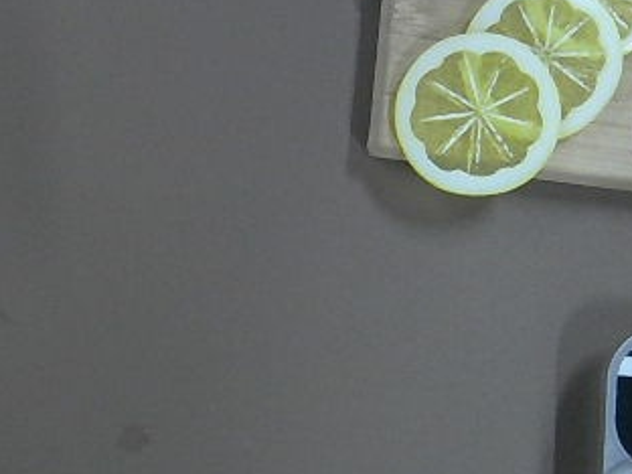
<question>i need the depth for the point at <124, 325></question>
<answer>33.7 cm</answer>
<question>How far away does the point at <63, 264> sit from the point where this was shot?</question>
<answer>33.5 cm</answer>
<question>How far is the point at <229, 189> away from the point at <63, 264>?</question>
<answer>6.6 cm</answer>
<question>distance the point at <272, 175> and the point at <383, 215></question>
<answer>4.5 cm</answer>
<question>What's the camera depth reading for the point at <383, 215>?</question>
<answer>35.8 cm</answer>
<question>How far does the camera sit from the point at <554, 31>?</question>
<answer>35.0 cm</answer>
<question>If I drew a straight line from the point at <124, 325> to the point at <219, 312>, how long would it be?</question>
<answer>3.5 cm</answer>
